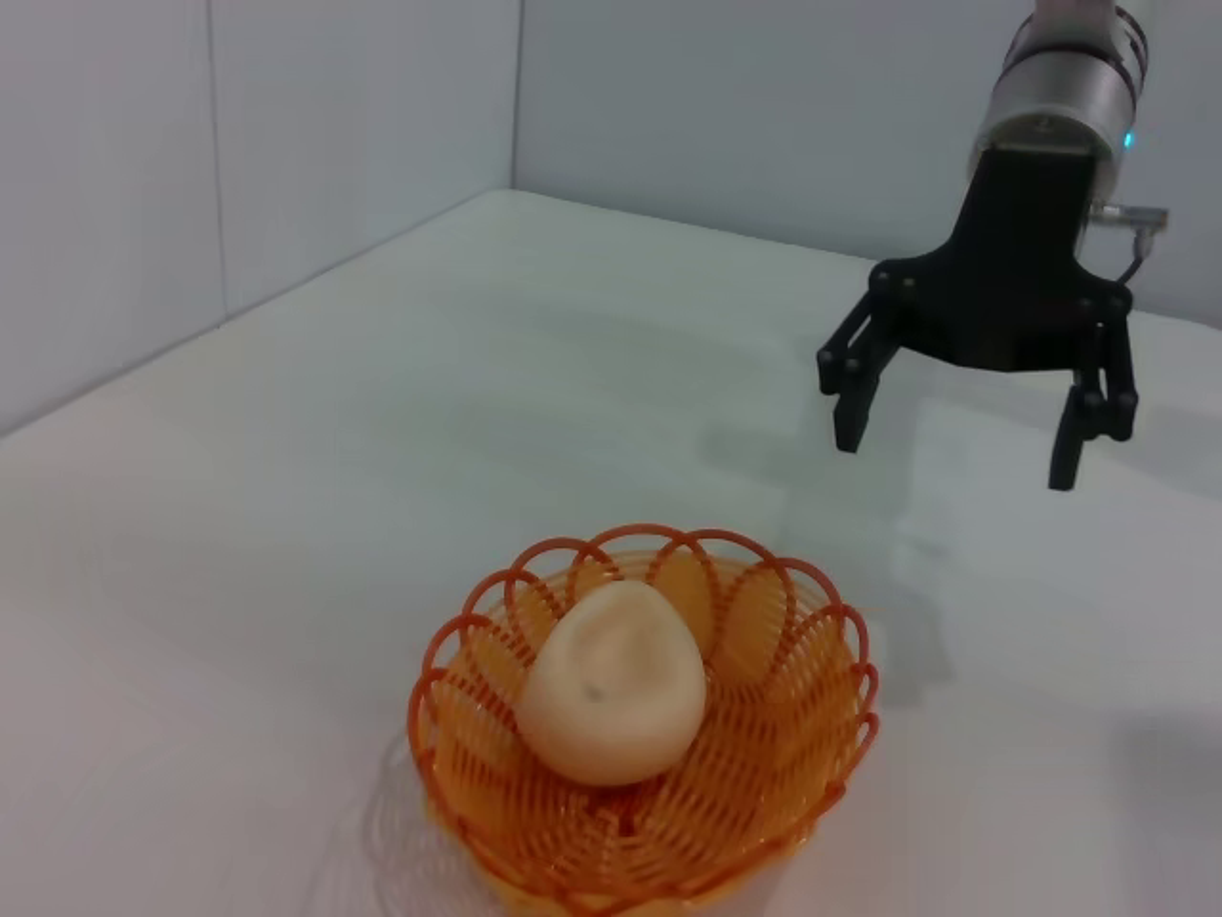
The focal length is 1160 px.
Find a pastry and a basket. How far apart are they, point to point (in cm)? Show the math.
Pastry: at (611, 682), depth ~ 34.3 cm
Basket: at (753, 810), depth ~ 33.8 cm
Difference in the image plane ~ 5.4 cm
Depth difference = 34.3 - 33.8 = 0.5 cm
Straight-line distance = sqrt(difference in the image plane**2 + depth difference**2) = sqrt(5.4**2 + 0.5**2) = 5.4 cm
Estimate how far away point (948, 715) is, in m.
0.40
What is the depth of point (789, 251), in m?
0.86
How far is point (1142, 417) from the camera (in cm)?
65.1
